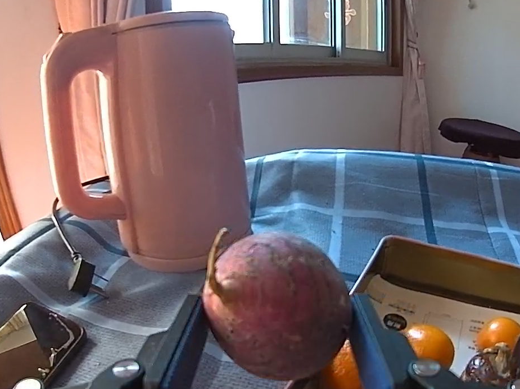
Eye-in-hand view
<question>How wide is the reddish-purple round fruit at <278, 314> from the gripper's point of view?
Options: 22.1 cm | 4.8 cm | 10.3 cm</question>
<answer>4.8 cm</answer>
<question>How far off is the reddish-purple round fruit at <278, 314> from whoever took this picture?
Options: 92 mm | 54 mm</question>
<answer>92 mm</answer>
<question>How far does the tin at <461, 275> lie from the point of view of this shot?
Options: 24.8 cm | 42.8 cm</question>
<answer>24.8 cm</answer>
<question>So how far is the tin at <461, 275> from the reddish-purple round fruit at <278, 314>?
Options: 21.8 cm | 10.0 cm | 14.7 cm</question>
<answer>21.8 cm</answer>
